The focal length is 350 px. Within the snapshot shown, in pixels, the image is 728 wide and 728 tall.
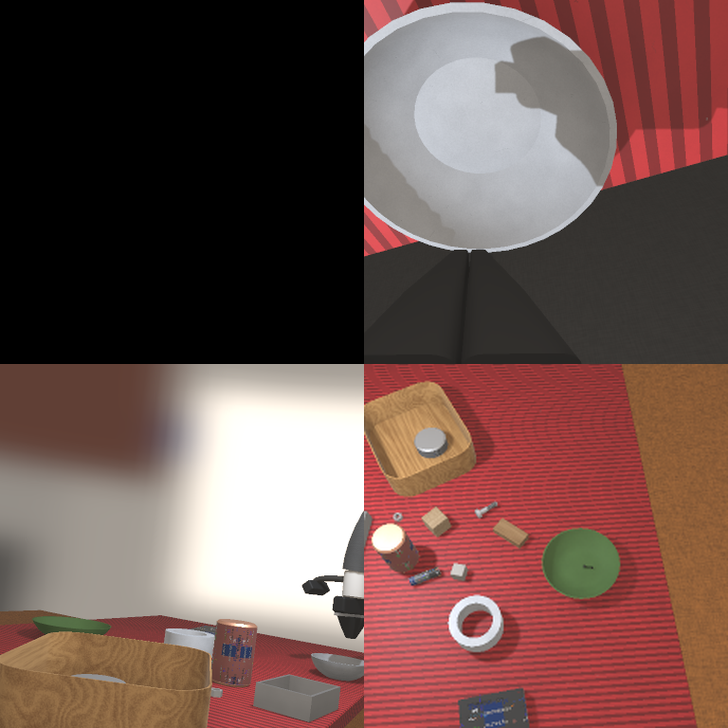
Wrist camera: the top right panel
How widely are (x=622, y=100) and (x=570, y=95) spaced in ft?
0.120

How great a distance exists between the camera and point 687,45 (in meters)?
0.176

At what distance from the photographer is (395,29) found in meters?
0.117

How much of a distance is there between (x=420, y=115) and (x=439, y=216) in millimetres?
57

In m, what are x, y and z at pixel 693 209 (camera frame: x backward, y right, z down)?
(-0.518, 0.200, 0.037)

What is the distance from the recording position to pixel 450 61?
16.0cm

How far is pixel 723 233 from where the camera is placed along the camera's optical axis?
47.6cm

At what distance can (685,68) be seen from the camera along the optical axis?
183 millimetres

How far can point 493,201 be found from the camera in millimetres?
201

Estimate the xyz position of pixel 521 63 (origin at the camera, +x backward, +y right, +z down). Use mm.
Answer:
(-163, -12, -55)

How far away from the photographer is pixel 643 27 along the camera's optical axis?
168 millimetres

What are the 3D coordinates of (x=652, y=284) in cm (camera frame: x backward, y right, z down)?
(-44.4, 12.5, 12.5)

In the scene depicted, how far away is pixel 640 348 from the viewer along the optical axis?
0.389 meters

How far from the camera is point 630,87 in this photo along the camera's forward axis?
0.185m
